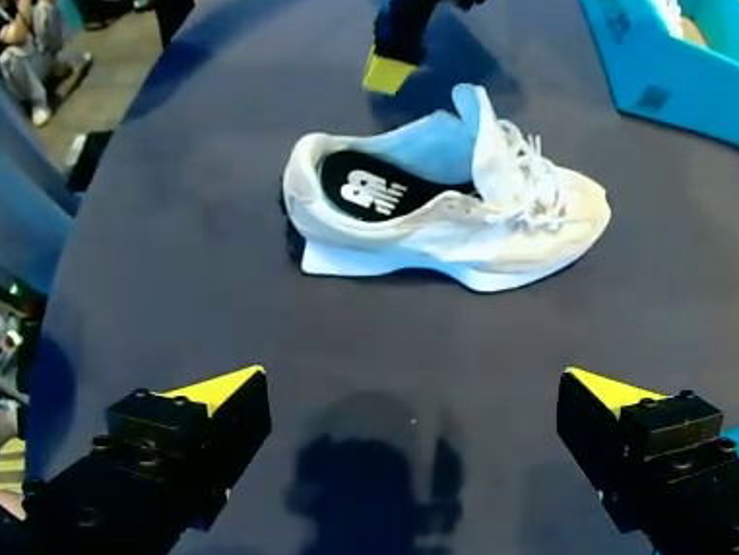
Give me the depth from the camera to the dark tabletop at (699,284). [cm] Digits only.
34.6
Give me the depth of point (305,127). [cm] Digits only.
41.8
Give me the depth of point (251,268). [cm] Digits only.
36.6
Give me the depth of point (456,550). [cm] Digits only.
28.0
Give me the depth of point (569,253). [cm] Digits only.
32.0
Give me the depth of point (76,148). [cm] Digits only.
93.2
